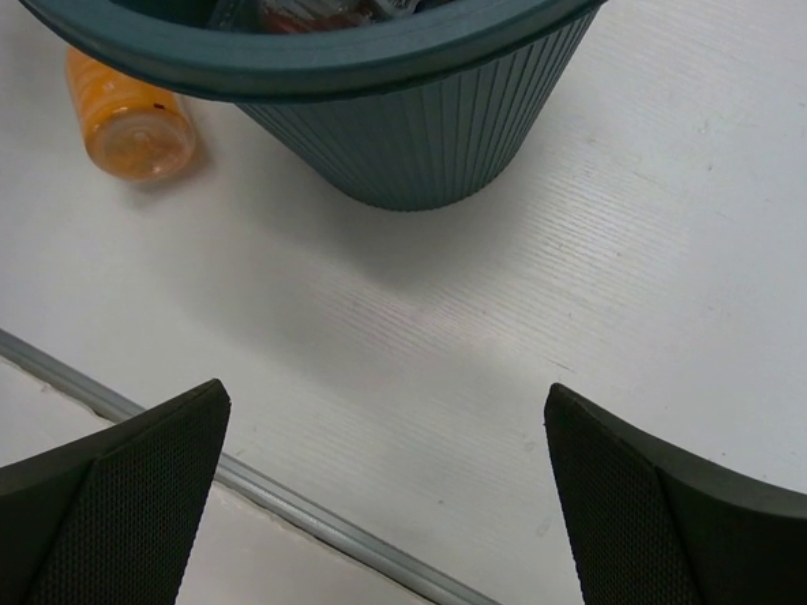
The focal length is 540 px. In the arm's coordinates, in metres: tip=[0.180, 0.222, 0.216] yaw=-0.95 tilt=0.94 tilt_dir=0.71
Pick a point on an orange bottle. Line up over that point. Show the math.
Orange bottle: pixel (131, 115)
Spot straight below the gripper: (432, 376)
Gap right in the image ≈ -0.176 m
Gap up in the image ≈ 0.154 m
Image right, in the arm's axes = (cos(yaw), sin(yaw)) = (cos(-0.95), sin(-0.95)) = (0.582, -0.813)
Image up, in the arm's axes = (-sin(yaw), cos(yaw)) = (0.813, 0.582)
Move = gap right × image right + gap up × image up = -0.176 × (0.582, -0.813) + 0.154 × (0.813, 0.582) = (0.023, 0.233) m
Target = tip + move = (0.180, 0.222) + (0.023, 0.233) = (0.203, 0.455) m
Distance to move = √(0.023² + 0.233²) = 0.234 m
Lined up to begin with (within 0.02 m)? 0.234 ≥ 0.02, so no
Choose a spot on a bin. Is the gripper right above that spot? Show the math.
Bin: pixel (420, 135)
Spot straight below the gripper: (432, 376)
Gap right in the image ≈ 0.006 m (measured parallel to the ground, though from here the point appears left of the landing spot)
Gap up in the image ≈ 0.093 m
Image right, in the arm's axes = (cos(yaw), sin(yaw)) = (cos(-0.95), sin(-0.95)) = (0.582, -0.813)
Image up, in the arm's axes = (-sin(yaw), cos(yaw)) = (0.813, 0.582)
Move = gap right × image right + gap up × image up = 0.006 × (0.582, -0.813) + 0.093 × (0.813, 0.582) = (0.079, 0.049) m
Target = tip + move = (0.180, 0.222) + (0.079, 0.049) = (0.259, 0.271) m
Distance to move = √(0.079² + 0.049²) = 0.093 m
Lined up (within 0.02 m)? 0.093 ≥ 0.02, so no
